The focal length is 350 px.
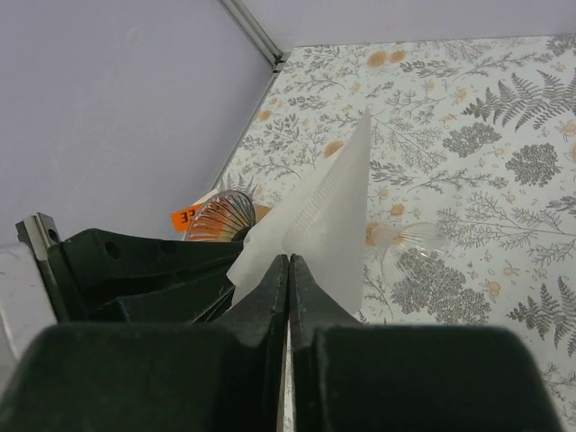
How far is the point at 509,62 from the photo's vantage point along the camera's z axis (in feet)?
1.709

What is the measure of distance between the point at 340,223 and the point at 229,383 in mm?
135

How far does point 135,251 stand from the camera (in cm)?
15.2

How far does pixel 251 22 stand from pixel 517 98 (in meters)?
0.574

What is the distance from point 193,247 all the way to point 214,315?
3.6 centimetres

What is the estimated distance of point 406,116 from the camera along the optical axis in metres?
0.580

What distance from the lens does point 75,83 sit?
595 millimetres

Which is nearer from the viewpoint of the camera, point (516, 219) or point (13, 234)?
point (516, 219)

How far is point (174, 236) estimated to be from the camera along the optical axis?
0.820m

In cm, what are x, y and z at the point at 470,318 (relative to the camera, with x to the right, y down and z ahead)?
(21.3, 11.7, 41.8)

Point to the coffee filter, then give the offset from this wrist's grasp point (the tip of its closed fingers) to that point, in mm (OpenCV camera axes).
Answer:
[329,216], offset (20, -21, 16)

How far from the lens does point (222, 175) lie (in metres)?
0.778

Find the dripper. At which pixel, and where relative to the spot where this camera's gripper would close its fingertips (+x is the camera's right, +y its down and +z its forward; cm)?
[219,216], offset (-9.1, -2.4, 30.2)

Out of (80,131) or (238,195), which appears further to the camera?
(80,131)

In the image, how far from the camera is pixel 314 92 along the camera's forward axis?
0.723m

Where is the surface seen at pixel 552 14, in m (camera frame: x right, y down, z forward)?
(0.359, -0.283, 0.482)

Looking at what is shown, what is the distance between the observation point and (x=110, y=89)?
0.637 m

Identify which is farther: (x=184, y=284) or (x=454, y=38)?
(x=454, y=38)

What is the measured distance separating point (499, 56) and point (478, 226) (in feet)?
0.922
